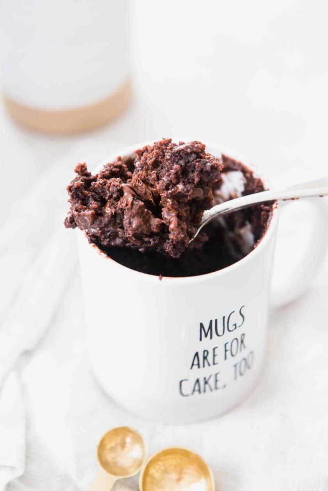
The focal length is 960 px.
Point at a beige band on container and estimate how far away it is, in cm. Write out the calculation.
Position in the image: (72, 115)
Opposite edges: (13, 118), (128, 104)
Apparent span = √((128 - 13)² + (118 - 104)²) = 116 px
Real span ≈ 6.9 cm
Distance = focal length × real span / apparent span = 960 × 6.9 / 116 = 57.1 cm
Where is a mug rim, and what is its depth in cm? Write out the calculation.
Position in the image: (207, 275)
Opposite edges: (93, 173), (269, 241)
Apparent span = √((269 - 93)² + (241 - 173)²) = 189 px
Real span ≈ 7.5 cm
Distance = focal length × real span / apparent span = 960 × 7.5 / 189 = 38.1 cm
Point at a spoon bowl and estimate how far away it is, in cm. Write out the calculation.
Position in the image: (122, 451)
Opposite edges: (113, 475), (130, 428)
Apparent span = √((130 - 113)² + (475 - 428)²) = 50 px
Real span ≈ 2.2 cm
Distance = focal length × real span / apparent span = 960 × 2.2 / 50 = 42.2 cm
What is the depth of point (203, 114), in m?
0.603
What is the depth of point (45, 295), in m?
0.473
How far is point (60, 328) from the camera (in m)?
0.466
